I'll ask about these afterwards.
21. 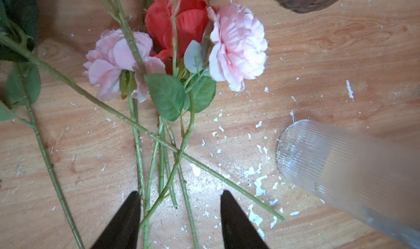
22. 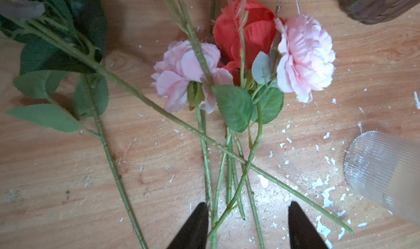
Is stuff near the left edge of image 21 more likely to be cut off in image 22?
no
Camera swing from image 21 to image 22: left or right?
left
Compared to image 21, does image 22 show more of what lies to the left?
yes
